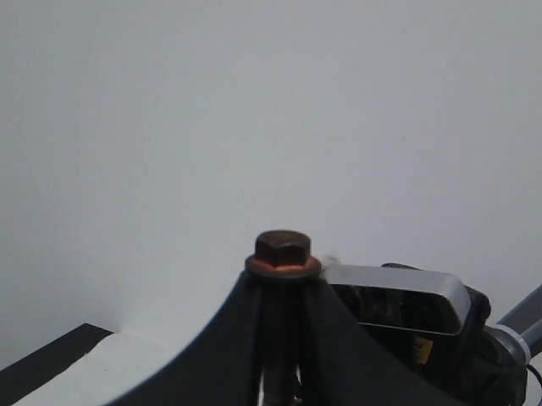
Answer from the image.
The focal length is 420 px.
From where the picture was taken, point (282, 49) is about 59.0 cm away.
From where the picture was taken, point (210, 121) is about 65.0 cm away.
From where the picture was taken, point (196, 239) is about 70.5 cm away.
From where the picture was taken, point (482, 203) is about 55.8 cm away.
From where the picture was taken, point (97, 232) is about 76.2 cm away.
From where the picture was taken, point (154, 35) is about 64.7 cm away.
